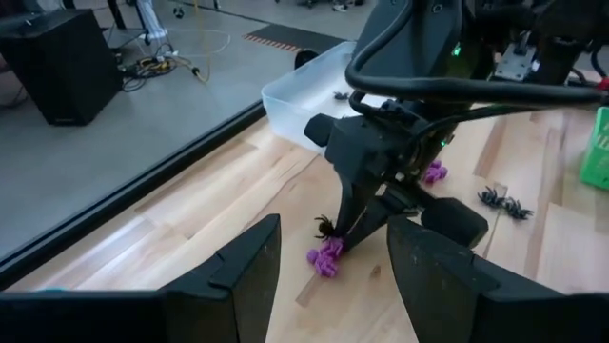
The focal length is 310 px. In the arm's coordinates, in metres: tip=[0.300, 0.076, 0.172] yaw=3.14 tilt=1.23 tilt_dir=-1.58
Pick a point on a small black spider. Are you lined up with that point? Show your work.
Small black spider: pixel (326, 227)
Where the gripper would land if it went straight down: below the image
Offset right in the image ~ 0.013 m
Offset up in the image ~ 0.141 m
Image right, in the arm's axes = (cos(yaw), sin(yaw)) = (cos(3.14), sin(3.14)) = (-1.000, 0.002)
Image up, in the arm's axes = (-sin(yaw), cos(yaw)) = (-0.002, -1.000)
Move = offset right * image right + offset up * image up = 0.013 * (-1.000, 0.002) + 0.141 * (-0.002, -1.000) = (-0.013, -0.141) m
Target = tip + move = (0.300, 0.076) + (-0.013, -0.141) = (0.287, -0.065) m
Distance to move = sqrt((-0.013)**2 + (-0.141)**2) = 0.142 m
Lined up (within 0.02 m)? 0.142 >= 0.02, so no
